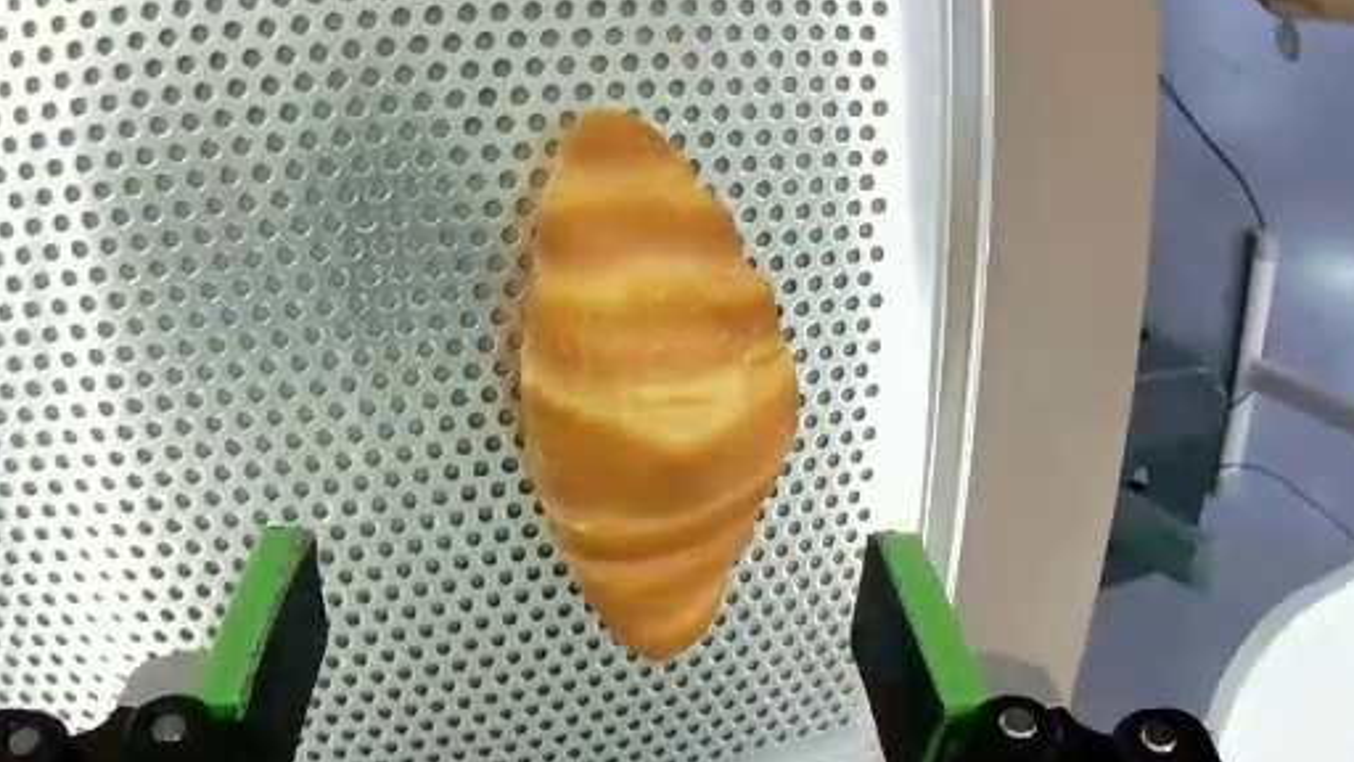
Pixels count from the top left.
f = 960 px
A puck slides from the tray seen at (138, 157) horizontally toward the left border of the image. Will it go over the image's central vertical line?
No.
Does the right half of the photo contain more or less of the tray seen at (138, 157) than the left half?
Less.
